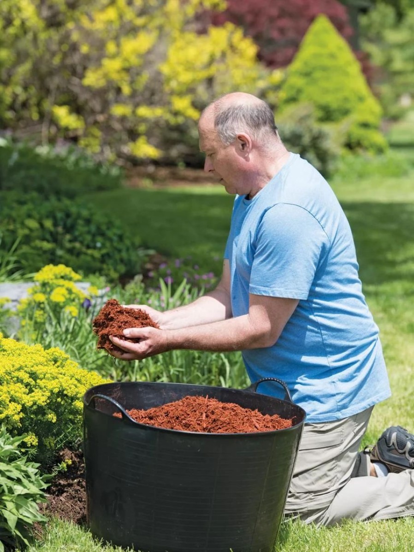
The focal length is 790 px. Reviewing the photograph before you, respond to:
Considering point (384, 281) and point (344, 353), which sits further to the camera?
point (384, 281)

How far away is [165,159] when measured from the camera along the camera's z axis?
48.2ft

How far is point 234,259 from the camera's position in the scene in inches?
125

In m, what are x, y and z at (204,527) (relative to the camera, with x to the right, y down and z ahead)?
(-0.01, 0.82, 2.57)

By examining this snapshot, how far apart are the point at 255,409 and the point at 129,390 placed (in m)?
0.49

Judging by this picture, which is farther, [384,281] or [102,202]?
[102,202]

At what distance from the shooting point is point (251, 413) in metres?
2.87

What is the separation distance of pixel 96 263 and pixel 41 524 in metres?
3.37

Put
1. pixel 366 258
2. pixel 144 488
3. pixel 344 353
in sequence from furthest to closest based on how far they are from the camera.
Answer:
1. pixel 366 258
2. pixel 344 353
3. pixel 144 488

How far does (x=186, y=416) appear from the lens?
9.18 feet

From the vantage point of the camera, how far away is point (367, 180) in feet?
49.9

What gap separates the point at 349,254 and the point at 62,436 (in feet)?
4.32

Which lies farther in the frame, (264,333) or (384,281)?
(384,281)

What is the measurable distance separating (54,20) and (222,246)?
599 cm

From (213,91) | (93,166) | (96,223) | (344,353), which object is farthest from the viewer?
(213,91)

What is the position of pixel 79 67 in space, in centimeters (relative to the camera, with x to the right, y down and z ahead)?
(-197, -324, 1224)

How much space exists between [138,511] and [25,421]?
1.84 feet

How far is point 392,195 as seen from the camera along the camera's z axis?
1334 cm

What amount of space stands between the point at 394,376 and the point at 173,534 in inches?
106

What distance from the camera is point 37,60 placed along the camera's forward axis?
39.5 ft

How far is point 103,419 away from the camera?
2592 millimetres

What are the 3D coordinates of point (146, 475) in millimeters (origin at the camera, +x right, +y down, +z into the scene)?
(-193, 641, 2537)

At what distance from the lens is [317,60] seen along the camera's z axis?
17.4 metres
